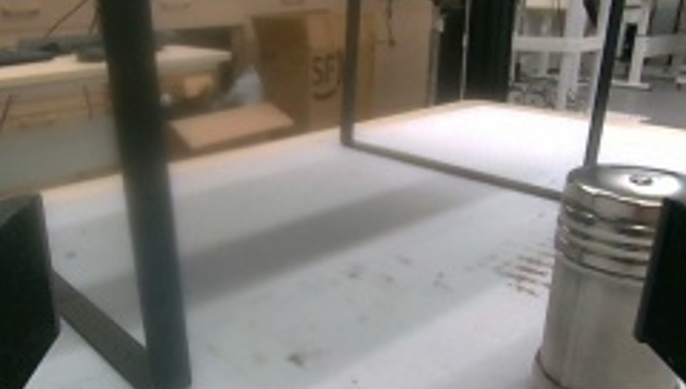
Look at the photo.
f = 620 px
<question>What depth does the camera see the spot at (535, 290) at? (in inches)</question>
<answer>11.5</answer>
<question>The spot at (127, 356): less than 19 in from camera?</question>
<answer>yes</answer>
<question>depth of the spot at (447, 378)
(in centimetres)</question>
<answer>22.6</answer>
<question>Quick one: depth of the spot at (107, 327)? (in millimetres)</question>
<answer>238</answer>
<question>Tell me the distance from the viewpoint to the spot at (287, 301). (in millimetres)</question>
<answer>277</answer>
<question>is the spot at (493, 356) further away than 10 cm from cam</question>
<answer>yes</answer>
